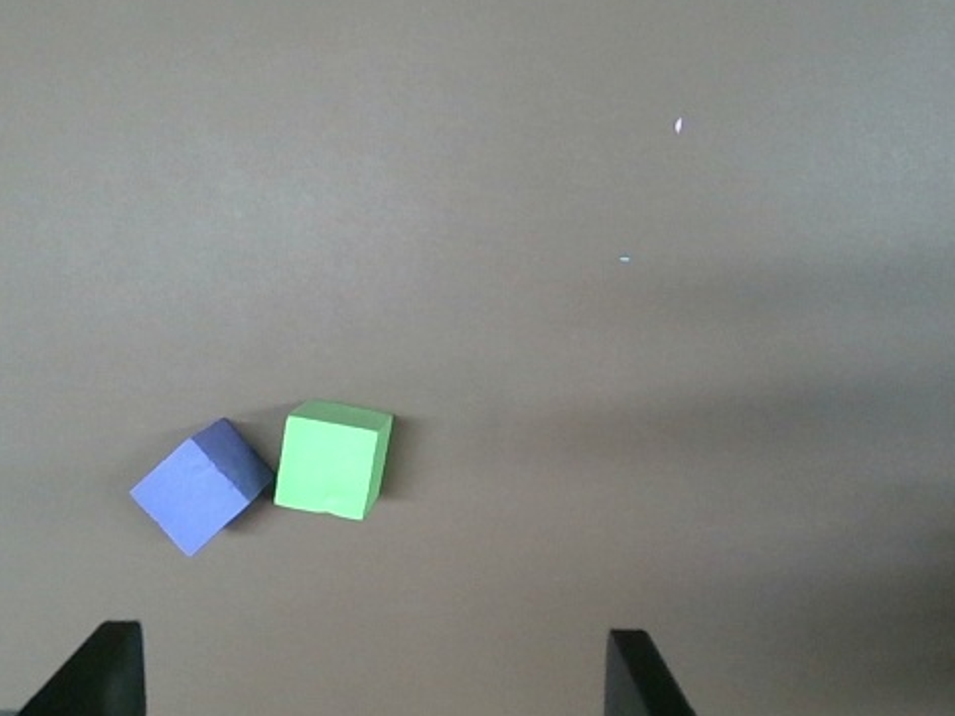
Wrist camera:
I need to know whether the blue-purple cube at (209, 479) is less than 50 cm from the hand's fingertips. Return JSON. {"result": true}
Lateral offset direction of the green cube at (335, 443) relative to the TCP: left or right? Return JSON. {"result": "left"}
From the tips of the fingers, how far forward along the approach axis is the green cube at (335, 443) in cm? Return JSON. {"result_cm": 33.7}
